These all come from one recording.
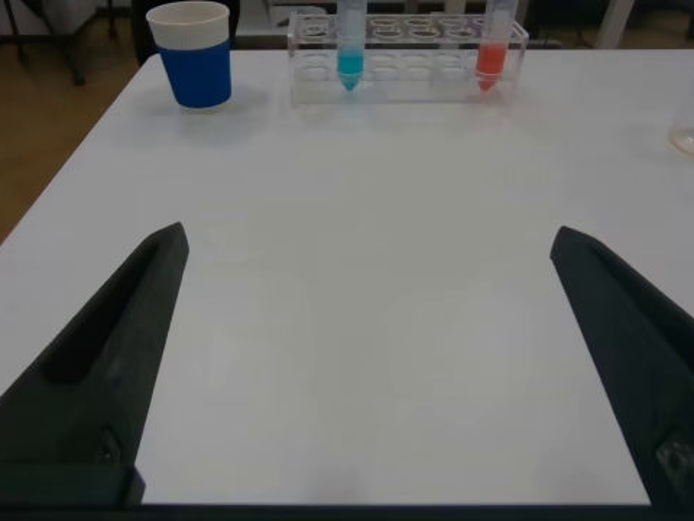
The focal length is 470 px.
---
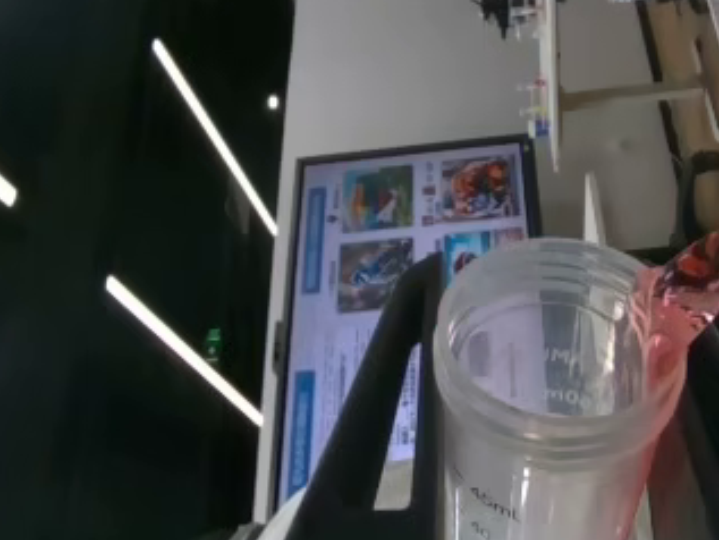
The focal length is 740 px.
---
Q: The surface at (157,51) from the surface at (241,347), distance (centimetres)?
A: 191.4 centimeters
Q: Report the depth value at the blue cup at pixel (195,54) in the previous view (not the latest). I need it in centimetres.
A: 43.8 centimeters
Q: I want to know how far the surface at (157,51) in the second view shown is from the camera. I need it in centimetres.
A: 477.7 centimeters
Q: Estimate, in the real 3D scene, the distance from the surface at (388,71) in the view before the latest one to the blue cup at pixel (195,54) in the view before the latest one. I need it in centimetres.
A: 21.5 centimeters
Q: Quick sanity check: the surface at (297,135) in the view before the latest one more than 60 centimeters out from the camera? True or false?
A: false
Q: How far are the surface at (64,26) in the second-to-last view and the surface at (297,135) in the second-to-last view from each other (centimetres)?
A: 302.6 centimeters
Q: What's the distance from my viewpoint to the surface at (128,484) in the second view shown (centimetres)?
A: 412.1 centimeters
